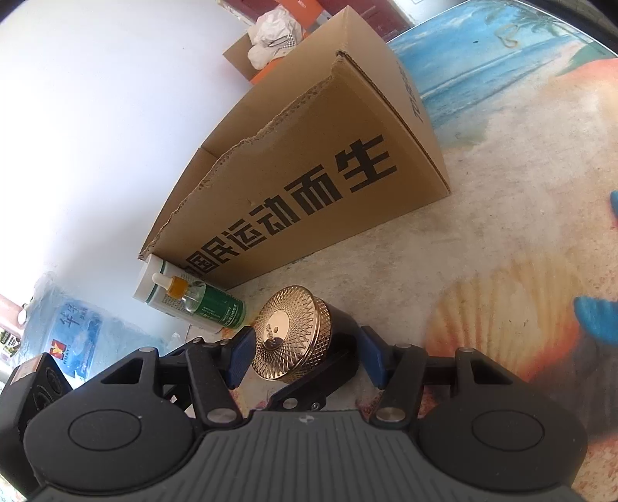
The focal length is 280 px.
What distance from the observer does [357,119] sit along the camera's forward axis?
0.415 ft

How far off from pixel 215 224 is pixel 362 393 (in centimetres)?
16.2

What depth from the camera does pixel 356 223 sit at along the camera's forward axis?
20.0cm

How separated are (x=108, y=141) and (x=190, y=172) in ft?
2.360

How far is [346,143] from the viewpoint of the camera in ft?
0.459

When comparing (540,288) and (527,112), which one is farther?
(527,112)

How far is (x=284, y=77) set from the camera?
295 millimetres

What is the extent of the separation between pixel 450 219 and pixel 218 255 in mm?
199

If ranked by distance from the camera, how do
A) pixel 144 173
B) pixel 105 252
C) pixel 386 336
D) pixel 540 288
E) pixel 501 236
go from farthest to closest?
1. pixel 144 173
2. pixel 105 252
3. pixel 386 336
4. pixel 501 236
5. pixel 540 288

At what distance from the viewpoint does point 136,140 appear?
849 mm

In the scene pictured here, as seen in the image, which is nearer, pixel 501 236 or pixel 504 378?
pixel 504 378

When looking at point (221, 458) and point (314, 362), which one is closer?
point (221, 458)

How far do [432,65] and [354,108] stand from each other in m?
0.231

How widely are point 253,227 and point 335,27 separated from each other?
23.7cm

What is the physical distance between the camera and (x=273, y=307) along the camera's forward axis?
150 mm

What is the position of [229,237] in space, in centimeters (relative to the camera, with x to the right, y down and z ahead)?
(-6.4, -2.1, 23.2)

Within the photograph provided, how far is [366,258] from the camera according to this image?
7.68 inches

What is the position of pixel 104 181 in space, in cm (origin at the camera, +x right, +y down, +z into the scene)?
(-66.5, -26.7, 74.8)

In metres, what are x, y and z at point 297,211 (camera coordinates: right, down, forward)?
(-0.006, -0.035, 0.195)

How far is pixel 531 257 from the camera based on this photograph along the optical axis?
0.360ft

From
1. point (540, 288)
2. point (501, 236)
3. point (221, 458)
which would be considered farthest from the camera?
point (501, 236)

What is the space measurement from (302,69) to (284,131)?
21.7 cm

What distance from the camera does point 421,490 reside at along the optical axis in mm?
35
